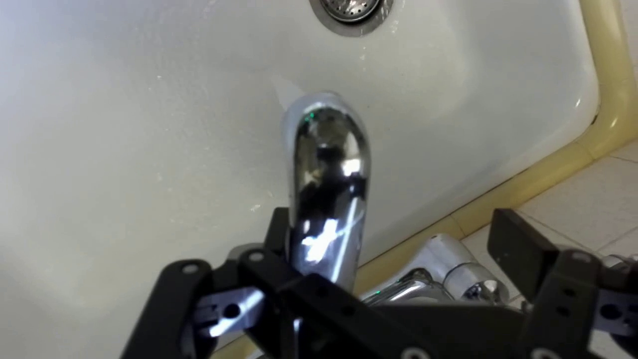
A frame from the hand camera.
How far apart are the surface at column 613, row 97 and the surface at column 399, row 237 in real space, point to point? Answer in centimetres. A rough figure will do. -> ~26 centimeters.
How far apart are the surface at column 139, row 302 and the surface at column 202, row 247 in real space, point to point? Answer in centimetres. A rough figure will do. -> ~10 centimeters.
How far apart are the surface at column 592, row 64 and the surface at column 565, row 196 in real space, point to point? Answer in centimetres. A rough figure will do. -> ~14 centimeters.
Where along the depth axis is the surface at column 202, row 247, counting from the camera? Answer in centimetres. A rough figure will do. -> ~51 centimeters.
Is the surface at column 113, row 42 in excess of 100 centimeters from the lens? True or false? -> False.
